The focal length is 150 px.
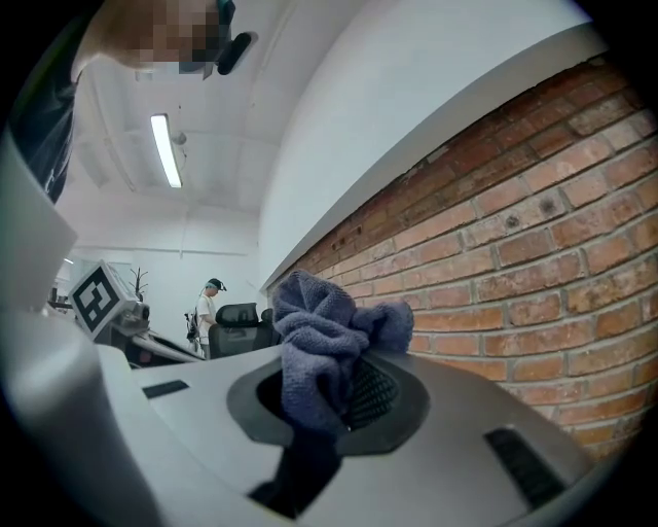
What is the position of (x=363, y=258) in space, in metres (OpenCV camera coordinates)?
(0.119, -0.016, 0.586)

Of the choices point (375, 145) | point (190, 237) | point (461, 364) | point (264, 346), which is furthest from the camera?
point (190, 237)

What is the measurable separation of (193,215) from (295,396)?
3.715 m

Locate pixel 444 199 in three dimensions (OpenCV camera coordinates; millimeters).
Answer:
(283, -161, 326)

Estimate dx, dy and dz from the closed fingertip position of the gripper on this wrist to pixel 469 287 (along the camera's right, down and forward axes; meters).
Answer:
(0.309, 0.001, 0.169)

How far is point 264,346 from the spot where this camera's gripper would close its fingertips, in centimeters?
107.4

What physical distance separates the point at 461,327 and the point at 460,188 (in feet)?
1.070

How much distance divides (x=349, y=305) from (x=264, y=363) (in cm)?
5.5

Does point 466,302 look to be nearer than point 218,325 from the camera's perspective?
Yes

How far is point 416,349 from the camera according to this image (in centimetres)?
36.8

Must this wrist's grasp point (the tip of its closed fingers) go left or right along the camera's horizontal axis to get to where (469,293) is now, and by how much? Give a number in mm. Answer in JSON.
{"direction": "right", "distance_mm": 309}

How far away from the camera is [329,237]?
81.7cm

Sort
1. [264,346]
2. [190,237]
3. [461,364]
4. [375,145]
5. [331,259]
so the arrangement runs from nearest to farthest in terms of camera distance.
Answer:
[461,364], [375,145], [331,259], [264,346], [190,237]

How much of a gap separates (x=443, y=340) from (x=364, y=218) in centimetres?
47.8

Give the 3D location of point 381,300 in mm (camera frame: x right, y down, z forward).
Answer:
(165, 122, 495)

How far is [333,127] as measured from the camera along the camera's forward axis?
20.58 inches

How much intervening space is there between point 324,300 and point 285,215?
1.116 meters

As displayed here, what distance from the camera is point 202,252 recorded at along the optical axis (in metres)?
2.369

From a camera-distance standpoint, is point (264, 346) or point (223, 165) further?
point (223, 165)

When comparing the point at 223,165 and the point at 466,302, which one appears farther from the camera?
the point at 223,165

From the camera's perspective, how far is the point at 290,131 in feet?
4.152

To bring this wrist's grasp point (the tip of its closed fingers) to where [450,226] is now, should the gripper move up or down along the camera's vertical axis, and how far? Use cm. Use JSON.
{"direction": "up", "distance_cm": 14.0}

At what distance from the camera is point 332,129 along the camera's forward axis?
53.0 centimetres

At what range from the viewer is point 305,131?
0.827 metres

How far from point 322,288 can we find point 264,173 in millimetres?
2779

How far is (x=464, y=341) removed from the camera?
268 millimetres

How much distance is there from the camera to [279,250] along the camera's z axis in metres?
1.195
